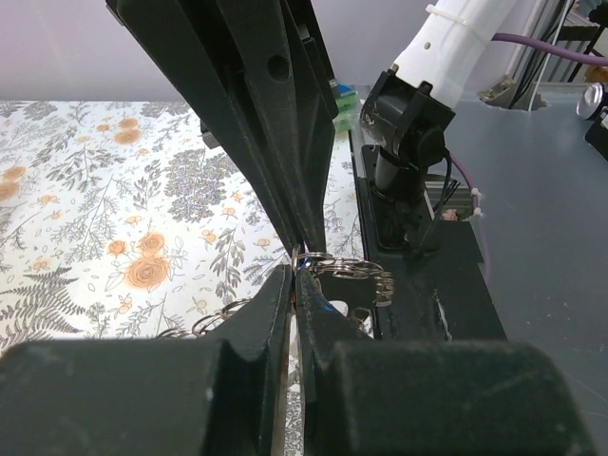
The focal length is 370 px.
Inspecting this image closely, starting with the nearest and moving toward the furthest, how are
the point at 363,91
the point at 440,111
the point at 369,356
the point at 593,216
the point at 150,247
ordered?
the point at 369,356 → the point at 440,111 → the point at 150,247 → the point at 593,216 → the point at 363,91

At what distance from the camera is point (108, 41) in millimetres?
613

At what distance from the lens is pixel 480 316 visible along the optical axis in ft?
1.183

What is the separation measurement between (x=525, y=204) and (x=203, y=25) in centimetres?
47.0

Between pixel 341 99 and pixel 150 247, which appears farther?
pixel 341 99

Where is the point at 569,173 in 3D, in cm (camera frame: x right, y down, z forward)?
(38.3, -8.1, 51.6)

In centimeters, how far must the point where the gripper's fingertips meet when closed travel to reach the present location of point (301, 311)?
4.9

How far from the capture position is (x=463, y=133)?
22.99 inches

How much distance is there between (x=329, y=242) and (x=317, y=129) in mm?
261

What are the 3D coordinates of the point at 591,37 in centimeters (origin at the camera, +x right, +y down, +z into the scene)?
(68.1, -44.8, 85.3)

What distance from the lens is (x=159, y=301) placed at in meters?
0.373

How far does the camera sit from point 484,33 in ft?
1.129

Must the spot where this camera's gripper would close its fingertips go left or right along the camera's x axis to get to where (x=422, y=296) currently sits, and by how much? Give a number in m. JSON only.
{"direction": "right", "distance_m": 0.129}

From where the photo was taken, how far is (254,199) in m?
0.477

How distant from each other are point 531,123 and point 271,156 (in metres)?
0.616

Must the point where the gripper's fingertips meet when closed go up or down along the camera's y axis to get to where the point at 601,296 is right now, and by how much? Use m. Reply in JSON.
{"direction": "down", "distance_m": 0.049}

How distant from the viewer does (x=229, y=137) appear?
151 millimetres

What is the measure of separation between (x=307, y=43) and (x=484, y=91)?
62.4 centimetres

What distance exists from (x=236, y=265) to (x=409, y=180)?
0.732 ft

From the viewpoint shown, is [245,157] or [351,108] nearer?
[245,157]

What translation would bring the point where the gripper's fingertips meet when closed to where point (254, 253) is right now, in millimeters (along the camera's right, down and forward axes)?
(-46, 6, 267)

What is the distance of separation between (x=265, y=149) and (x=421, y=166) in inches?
11.44

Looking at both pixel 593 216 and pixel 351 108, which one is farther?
pixel 351 108

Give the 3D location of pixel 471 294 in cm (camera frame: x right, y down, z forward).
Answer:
(17.9, 6.4, 37.9)

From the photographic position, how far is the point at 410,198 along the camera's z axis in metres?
0.457

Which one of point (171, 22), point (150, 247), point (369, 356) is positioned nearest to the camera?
point (369, 356)

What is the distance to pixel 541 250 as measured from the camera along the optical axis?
421 millimetres
